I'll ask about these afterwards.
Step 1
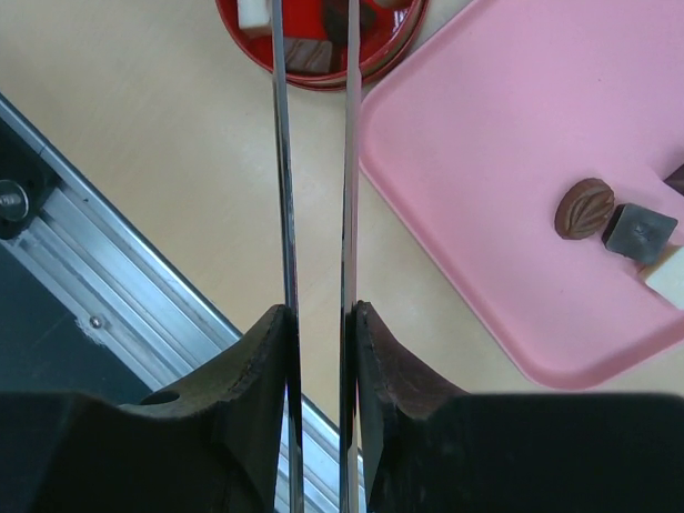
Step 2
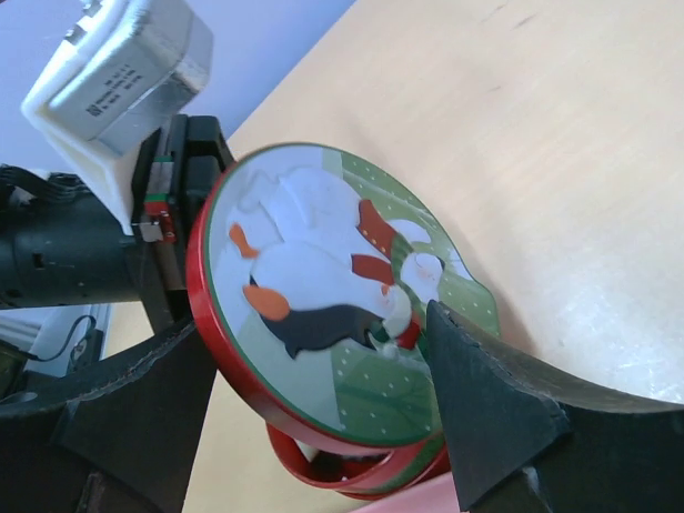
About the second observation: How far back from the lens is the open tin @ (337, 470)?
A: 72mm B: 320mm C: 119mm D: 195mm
D

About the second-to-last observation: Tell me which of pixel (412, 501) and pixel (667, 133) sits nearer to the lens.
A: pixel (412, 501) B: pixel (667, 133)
A

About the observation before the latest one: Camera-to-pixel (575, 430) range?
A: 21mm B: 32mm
B

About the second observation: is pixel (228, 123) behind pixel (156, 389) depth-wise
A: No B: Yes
B

